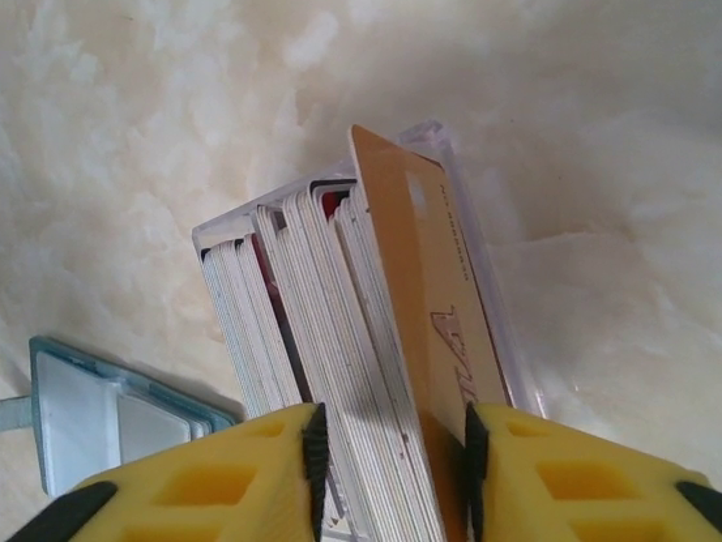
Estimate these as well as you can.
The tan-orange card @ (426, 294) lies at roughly 10.1 centimeters from the camera.
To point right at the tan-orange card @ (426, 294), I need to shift 0.6 centimeters to the right and 1.8 centimeters up.
